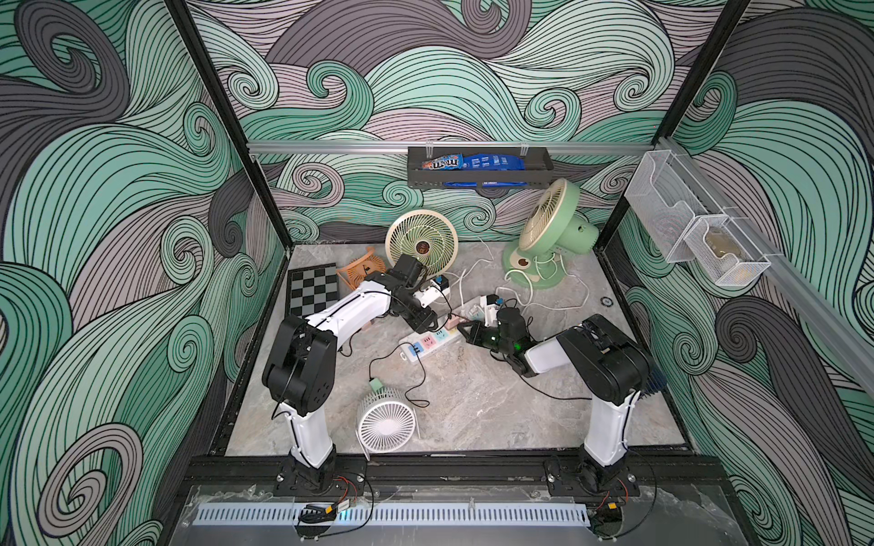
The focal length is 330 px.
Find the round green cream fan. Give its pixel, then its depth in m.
(430, 238), 1.034 m
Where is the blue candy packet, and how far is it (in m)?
(472, 162), 0.942 m
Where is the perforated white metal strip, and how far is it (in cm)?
(576, 513), 71.0 cm
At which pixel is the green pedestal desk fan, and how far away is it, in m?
(555, 226), 0.878 m
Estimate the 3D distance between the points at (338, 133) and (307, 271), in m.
0.45
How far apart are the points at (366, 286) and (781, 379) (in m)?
0.82
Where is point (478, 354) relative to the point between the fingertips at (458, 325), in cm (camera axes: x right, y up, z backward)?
5.5, -8.0, 2.4
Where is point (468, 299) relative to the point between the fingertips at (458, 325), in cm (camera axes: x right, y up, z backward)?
3.6, 6.8, -7.1
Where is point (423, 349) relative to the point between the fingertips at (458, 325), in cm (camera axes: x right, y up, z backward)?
-10.2, -6.2, 4.1
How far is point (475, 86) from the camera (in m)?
0.85
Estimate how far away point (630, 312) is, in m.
1.09
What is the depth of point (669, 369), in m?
0.93
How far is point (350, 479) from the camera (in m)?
0.73
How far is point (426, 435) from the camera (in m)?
0.81
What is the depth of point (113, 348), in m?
0.58
